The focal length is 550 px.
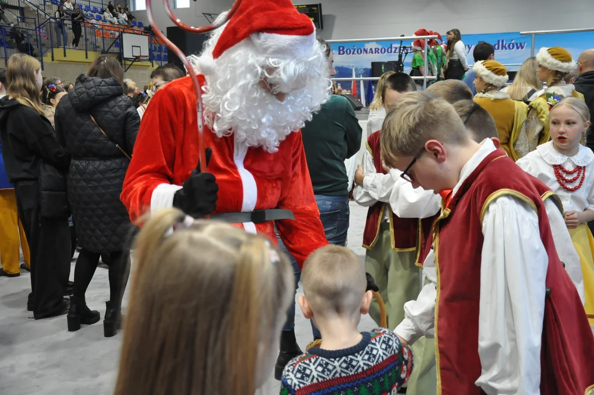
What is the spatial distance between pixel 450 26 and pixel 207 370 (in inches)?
611

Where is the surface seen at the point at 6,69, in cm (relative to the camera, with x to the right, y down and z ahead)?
(-198, -87, 374)

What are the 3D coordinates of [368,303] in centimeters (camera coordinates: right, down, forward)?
(20, 29, 152)

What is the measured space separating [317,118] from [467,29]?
13324 mm

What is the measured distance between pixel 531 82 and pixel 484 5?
1137 centimetres

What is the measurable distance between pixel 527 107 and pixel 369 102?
23.0 feet

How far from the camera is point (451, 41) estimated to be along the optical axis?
24.3 ft

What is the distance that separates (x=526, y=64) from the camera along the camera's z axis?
4.52 m

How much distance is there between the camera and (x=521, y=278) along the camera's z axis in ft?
4.20

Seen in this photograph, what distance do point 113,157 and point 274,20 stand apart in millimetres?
1893

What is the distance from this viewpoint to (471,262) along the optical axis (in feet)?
4.55

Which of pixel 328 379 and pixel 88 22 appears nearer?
pixel 328 379

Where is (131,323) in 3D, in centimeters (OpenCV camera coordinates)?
(-25, 19, 82)

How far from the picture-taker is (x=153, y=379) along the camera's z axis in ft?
2.64

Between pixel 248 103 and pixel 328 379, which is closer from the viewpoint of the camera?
pixel 328 379

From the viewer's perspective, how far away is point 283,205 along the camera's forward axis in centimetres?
202

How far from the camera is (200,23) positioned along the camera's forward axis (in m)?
18.3

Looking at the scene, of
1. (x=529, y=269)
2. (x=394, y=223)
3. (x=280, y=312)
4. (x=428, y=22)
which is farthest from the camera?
(x=428, y=22)

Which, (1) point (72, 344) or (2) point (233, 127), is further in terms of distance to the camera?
(1) point (72, 344)

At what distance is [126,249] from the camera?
1309 millimetres

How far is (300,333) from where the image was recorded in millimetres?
3316

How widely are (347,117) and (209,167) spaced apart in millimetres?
1286

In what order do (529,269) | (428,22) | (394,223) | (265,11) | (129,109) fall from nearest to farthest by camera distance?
1. (529,269)
2. (265,11)
3. (394,223)
4. (129,109)
5. (428,22)
